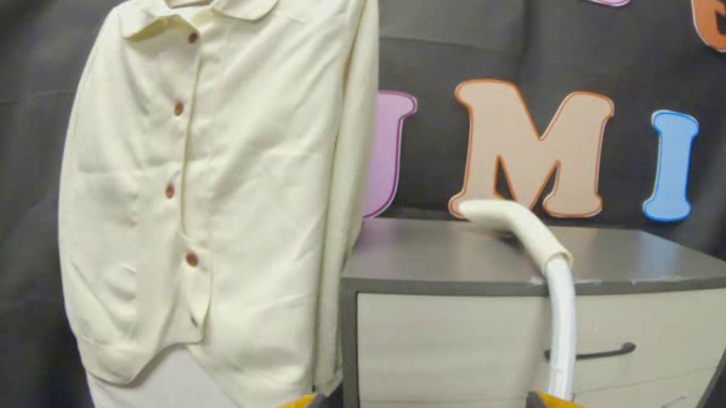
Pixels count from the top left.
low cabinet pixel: 488,398
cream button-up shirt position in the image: 215,181
